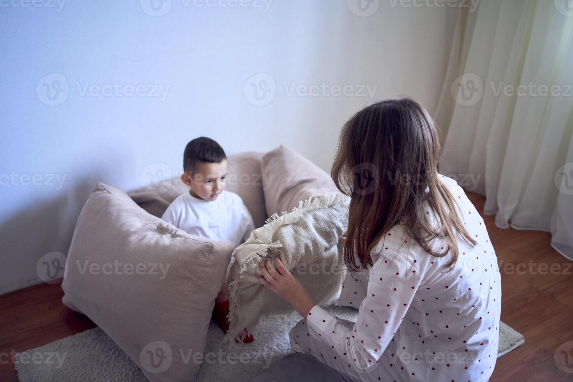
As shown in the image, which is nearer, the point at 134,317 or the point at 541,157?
the point at 134,317

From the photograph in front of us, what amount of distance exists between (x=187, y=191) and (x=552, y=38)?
1932 millimetres

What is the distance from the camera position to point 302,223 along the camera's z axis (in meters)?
1.21

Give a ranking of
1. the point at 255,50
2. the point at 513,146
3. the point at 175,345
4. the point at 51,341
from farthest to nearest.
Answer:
the point at 513,146, the point at 255,50, the point at 51,341, the point at 175,345

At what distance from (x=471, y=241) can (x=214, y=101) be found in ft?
4.15

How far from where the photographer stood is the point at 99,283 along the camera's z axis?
1.30 m

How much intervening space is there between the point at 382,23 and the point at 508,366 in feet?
5.74

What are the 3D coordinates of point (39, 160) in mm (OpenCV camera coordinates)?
(-933, -117, 1528)

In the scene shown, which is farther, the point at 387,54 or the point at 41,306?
the point at 387,54

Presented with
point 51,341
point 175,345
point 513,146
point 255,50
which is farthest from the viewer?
point 513,146

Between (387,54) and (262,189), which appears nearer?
(262,189)

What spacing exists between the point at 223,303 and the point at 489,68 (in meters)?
2.02

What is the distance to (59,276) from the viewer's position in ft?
5.73

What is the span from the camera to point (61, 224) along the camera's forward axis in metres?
1.66

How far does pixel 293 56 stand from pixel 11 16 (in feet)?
3.72

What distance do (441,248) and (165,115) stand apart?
1.27 meters

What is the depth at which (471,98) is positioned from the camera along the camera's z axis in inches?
99.7

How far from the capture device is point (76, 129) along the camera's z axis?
5.11 feet

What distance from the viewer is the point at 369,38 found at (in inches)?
86.9

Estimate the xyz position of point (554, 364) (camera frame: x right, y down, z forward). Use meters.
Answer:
(0.93, 0.60, 1.40)

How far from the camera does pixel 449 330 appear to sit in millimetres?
1017

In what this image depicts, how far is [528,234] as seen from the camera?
2180 millimetres

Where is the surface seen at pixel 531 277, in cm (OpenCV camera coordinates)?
(112, 39, 184)
